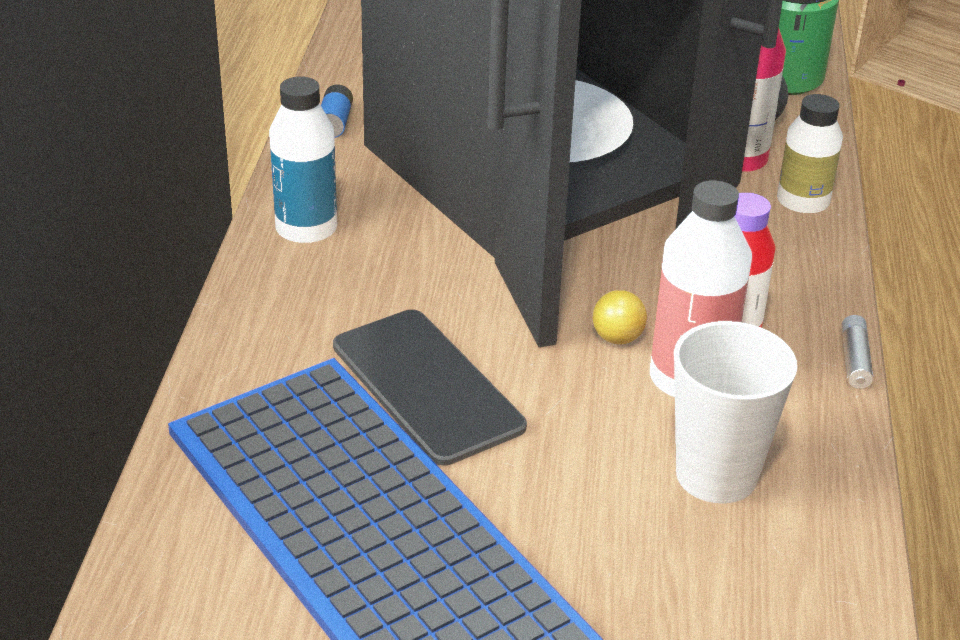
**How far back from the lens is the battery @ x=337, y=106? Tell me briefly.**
Its depth is about 138.7 centimetres.

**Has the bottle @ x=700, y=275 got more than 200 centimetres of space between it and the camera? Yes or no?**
no

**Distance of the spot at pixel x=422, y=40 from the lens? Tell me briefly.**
About 123.7 centimetres from the camera.

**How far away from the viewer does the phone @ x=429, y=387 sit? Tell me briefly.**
About 111.7 centimetres.

